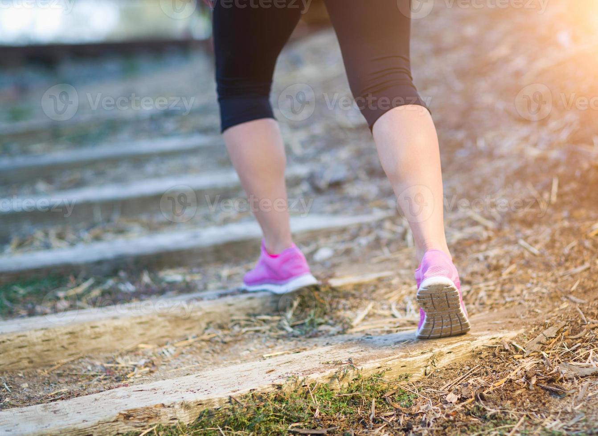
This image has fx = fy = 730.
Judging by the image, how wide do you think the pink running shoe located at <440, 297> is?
around 0.3 ft
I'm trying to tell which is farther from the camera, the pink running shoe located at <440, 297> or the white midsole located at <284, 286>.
the white midsole
